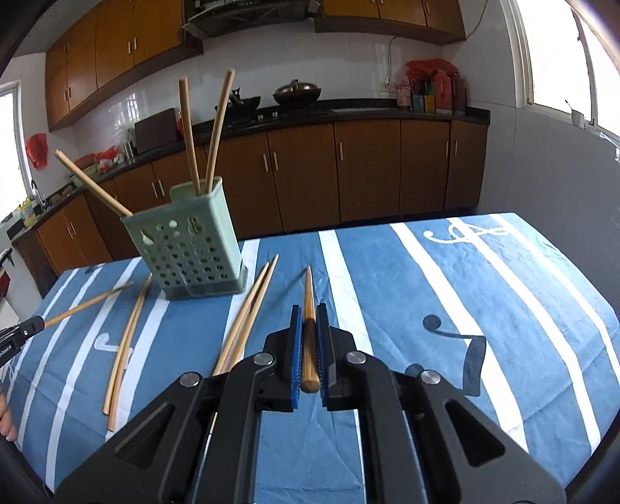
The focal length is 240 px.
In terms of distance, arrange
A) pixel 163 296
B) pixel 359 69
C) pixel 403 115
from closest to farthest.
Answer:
pixel 163 296 < pixel 403 115 < pixel 359 69

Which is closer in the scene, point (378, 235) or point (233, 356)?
point (233, 356)

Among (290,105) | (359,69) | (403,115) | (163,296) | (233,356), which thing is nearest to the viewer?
(233,356)

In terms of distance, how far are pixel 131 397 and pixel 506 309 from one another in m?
0.47

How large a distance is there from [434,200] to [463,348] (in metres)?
1.60

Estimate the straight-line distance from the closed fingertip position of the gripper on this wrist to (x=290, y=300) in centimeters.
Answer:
16.8

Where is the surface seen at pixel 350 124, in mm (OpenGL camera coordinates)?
(236, 732, -1223)

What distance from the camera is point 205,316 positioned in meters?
0.28

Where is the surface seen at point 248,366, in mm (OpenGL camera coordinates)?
(-20, -37, -70)

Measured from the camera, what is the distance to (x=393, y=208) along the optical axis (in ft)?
5.11

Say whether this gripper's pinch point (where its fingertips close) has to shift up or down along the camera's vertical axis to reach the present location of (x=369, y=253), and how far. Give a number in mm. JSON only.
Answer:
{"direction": "up", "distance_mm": 34}

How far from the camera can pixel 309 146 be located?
1.28 metres

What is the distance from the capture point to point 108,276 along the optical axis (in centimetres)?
37.2

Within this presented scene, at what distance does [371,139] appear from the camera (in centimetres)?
127.9

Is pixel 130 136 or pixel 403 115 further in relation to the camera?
pixel 130 136

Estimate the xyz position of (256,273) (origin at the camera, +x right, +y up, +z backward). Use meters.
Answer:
(-0.078, -0.032, -0.345)

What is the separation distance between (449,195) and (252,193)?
1.39m

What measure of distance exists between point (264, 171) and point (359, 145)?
58.1 cm

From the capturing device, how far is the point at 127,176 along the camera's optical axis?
1.22 m

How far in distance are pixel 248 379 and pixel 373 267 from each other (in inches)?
11.39

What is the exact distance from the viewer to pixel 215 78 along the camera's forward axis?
4.610 ft

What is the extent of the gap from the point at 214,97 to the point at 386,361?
2.02 meters

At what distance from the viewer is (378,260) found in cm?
34.3

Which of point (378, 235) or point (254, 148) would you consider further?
point (254, 148)

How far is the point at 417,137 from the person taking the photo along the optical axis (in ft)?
4.18

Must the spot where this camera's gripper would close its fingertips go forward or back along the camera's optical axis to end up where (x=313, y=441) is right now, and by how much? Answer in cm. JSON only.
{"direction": "forward", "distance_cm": 2.3}

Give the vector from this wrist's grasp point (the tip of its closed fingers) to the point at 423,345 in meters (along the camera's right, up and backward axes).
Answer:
(0.118, -0.061, -0.087)
